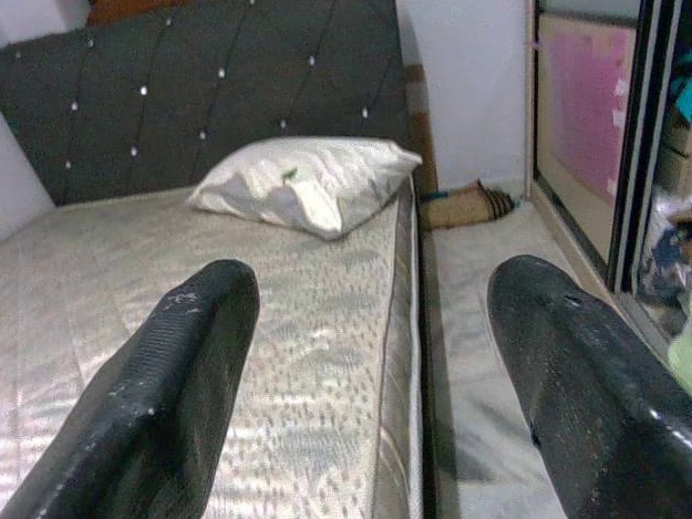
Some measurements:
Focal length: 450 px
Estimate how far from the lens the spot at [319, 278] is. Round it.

Depth: 34 in.

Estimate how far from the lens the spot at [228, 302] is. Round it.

Depth: 3 in.

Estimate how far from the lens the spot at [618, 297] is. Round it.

Depth: 43 in.

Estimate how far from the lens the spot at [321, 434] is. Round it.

Depth: 22 in.

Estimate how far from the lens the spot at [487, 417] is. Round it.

Depth: 38 in.

